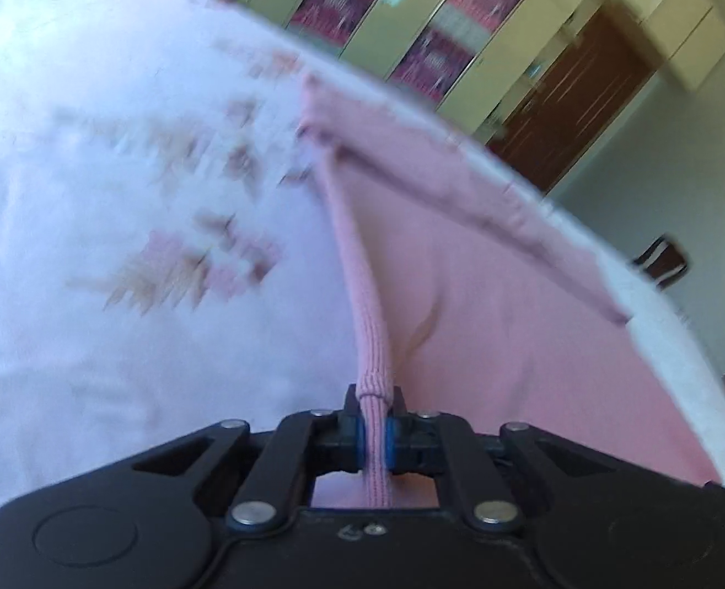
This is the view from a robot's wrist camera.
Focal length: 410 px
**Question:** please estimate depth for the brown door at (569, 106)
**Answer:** 2.902 m

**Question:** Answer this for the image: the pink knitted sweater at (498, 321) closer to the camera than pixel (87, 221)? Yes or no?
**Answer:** no

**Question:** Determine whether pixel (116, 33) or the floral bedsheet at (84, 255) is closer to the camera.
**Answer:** the floral bedsheet at (84, 255)

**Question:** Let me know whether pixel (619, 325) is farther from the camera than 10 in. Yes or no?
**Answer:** yes

